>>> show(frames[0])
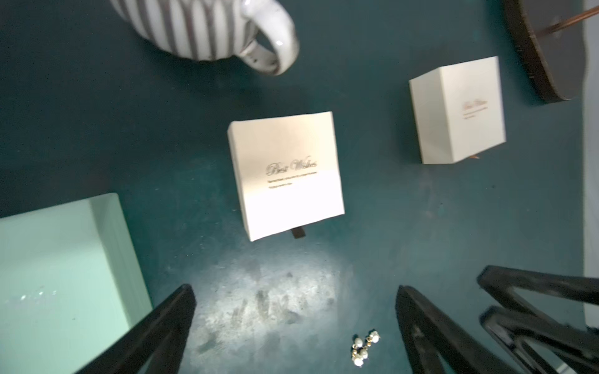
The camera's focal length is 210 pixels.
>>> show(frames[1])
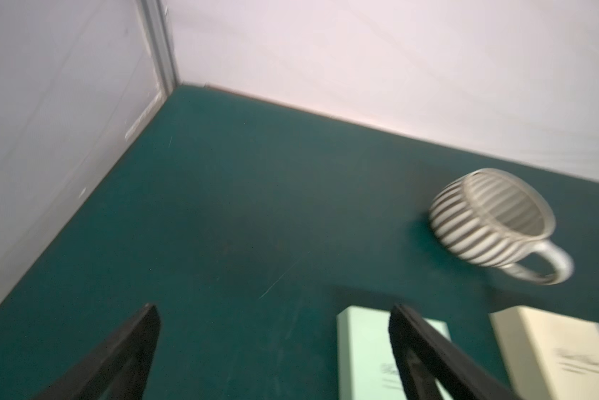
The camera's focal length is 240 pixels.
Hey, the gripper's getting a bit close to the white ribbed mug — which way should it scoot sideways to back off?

Left.

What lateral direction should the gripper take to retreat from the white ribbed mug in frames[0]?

Right.

